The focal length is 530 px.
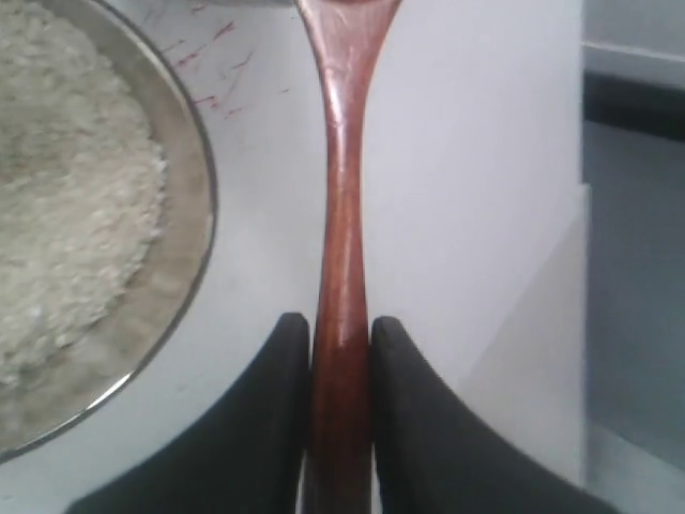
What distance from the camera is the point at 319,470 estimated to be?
10.0cm

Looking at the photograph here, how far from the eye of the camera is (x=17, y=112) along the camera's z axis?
5.98 inches

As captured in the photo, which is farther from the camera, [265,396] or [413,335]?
[413,335]

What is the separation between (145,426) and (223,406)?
8.49 inches

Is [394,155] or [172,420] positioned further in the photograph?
[394,155]

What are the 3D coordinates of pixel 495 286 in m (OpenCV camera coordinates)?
(0.162, 0.054, 0.555)

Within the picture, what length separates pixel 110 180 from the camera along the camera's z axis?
16.8 cm

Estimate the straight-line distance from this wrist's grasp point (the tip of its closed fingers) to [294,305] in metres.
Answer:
0.203

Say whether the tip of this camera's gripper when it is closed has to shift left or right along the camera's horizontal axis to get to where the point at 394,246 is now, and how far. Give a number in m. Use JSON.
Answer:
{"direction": "right", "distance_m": 0.039}

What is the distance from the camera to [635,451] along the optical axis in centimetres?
138.2

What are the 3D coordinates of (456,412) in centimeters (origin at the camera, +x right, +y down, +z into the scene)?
(1.7, 2.6, 7.8)

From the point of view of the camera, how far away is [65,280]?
0.168 m

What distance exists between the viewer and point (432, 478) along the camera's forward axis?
0.062m

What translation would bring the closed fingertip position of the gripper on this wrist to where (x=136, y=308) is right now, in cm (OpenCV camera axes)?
(-6.9, -0.6, 6.1)

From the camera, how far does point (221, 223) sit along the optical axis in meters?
0.257

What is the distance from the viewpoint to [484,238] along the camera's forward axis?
1.616 ft

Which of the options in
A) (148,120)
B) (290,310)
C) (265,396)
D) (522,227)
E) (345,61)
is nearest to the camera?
(265,396)

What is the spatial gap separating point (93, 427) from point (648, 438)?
1.435 metres

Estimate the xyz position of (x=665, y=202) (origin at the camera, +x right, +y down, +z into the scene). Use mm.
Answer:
(591, -58, 970)

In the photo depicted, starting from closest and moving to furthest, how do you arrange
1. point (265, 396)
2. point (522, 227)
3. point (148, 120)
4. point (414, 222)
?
point (265, 396), point (148, 120), point (414, 222), point (522, 227)

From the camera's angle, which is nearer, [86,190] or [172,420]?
[86,190]

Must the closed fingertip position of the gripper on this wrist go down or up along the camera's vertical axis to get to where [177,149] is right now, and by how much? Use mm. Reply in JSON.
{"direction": "up", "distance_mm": 59}

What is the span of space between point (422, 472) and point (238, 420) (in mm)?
29

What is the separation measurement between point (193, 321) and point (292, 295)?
68mm

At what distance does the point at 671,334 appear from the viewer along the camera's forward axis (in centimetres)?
108.5

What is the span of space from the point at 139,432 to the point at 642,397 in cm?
128.8

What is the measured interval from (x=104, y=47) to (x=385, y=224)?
0.799ft
